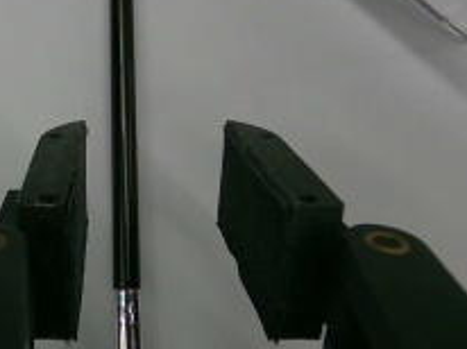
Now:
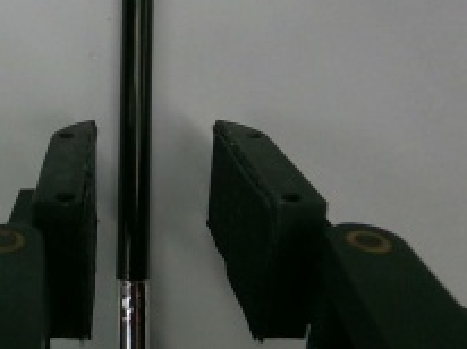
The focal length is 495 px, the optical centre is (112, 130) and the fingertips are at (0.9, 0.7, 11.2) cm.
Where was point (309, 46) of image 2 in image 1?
[266, 96]
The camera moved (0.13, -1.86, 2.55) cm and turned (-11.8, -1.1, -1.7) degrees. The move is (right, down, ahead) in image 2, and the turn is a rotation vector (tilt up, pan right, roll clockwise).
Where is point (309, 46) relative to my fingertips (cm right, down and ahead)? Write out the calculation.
Same point in image 1: (266, 96)
Lens distortion: small
Without the rotation = (266, 96) rotated by (11.8, 1.1, 1.7) degrees = (285, -5)
Shift in y = -5 − 46 = -51 px
Pixels from centre = -5 − 130 = -135 px
Depth = (focal length × move down − pixels from centre × move ahead) ÷ shift = (495 × (-1.86) − (-135) × 2.55) ÷ (-51) = (-920.7 − (-344.25)) ÷ (-51) = -576.45 ÷ (-51) = 11.3 cm
Right of the camera = (x − centre x) × depth ÷ focal length = (309 − 112) × 11.3 ÷ 495 = 4.5 cm
Down from the camera = (y − centre y) × depth ÷ focal length = (46 − 130) × 11.3 ÷ 495 = -1.9 cm
Offset = (right, down, depth) − fingertips = (4.5, -1.9, 11.3) − (0.9, 0.7, 11.2) = (3.6, -2.6, 0.1) cm
Between the fingers? no
